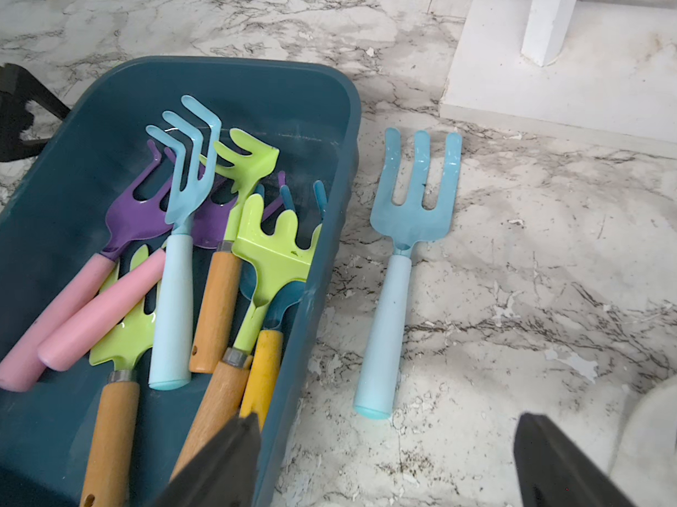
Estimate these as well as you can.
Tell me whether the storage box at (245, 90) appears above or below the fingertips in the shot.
Above.
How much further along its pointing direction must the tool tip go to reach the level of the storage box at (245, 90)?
27 centimetres.
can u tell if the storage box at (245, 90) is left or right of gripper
Left.
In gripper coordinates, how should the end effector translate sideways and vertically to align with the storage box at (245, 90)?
Left by 12 centimetres / up by 5 centimetres.
